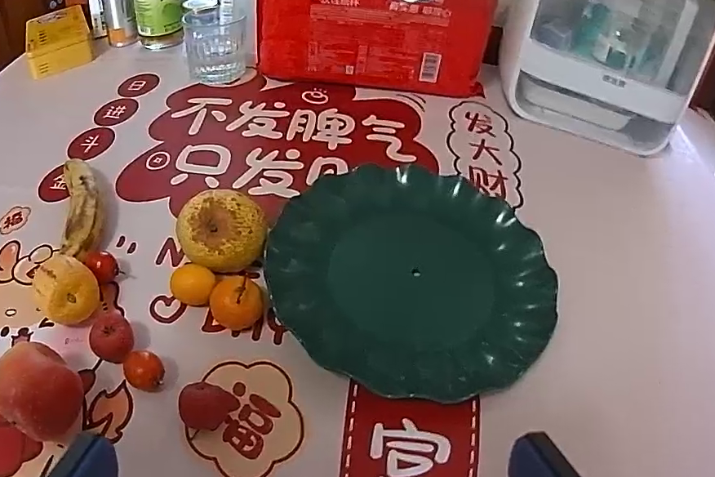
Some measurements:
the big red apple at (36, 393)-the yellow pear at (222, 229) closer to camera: big red apple
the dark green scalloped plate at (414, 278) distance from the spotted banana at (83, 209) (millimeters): 289
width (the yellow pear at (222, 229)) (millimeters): 71
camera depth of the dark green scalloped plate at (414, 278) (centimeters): 39.9
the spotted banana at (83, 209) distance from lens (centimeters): 40.1
